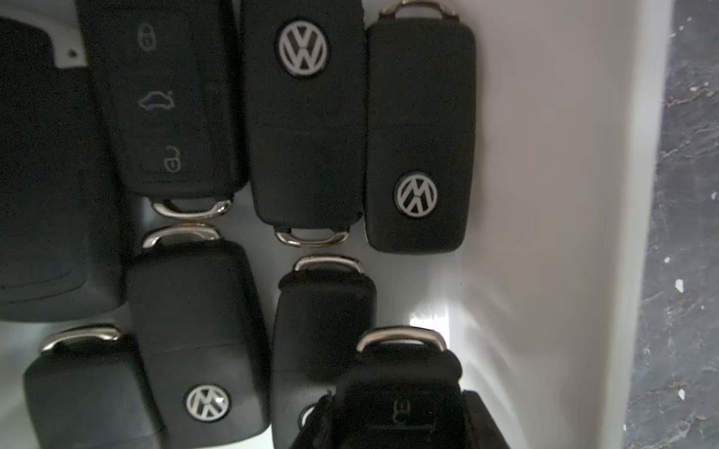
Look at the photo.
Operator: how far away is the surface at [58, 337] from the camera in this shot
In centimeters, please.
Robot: The surface at [58, 337] sits about 10.6 centimeters away.
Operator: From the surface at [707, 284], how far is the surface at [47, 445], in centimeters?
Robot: Straight line: 24.9 centimeters.
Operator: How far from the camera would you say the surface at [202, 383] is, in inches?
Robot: I'd estimate 4.2 inches.
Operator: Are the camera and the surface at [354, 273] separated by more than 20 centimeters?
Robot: no
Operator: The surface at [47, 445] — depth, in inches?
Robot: The depth is 4.2 inches.
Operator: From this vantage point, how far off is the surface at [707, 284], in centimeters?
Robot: The surface at [707, 284] sits about 12.9 centimeters away.
